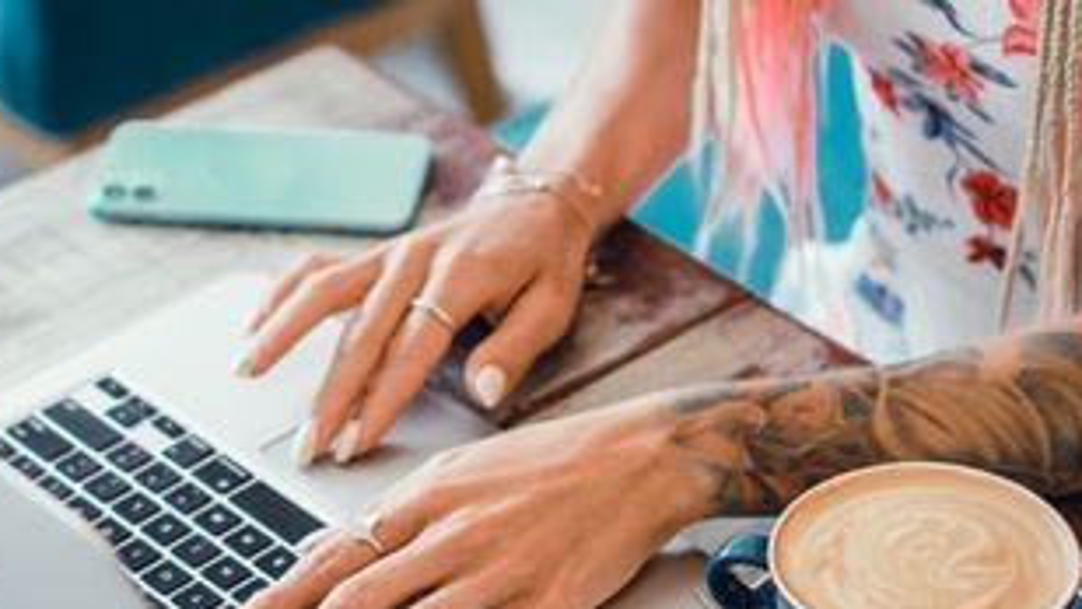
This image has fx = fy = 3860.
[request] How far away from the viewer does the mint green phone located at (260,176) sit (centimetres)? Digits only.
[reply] 174.6
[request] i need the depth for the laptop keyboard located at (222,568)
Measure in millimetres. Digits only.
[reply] 1509
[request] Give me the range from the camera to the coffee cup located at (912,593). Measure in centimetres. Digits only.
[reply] 137.1
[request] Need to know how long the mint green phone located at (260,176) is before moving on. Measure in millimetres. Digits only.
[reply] 147
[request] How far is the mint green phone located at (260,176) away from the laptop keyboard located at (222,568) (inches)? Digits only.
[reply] 11.5
